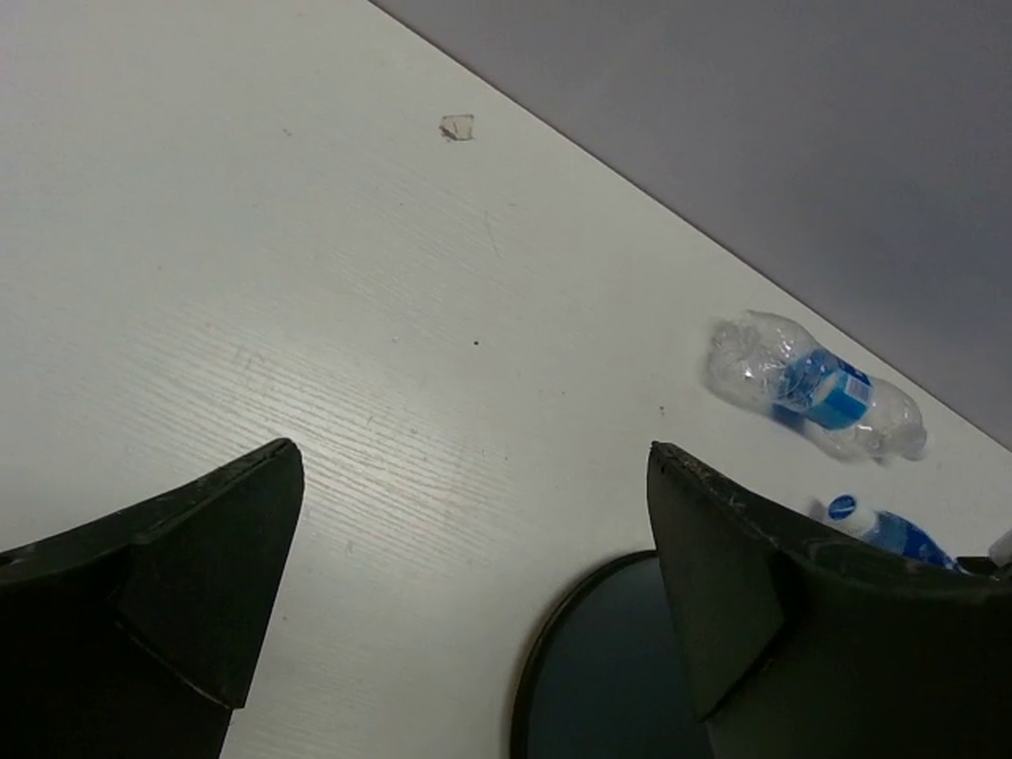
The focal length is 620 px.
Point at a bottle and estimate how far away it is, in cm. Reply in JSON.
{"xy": [767, 359], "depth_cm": 52.6}
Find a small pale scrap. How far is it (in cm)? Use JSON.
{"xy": [454, 127], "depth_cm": 45.5}
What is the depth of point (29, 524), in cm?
31.1
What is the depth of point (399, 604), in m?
0.378
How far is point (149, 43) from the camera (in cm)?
37.7
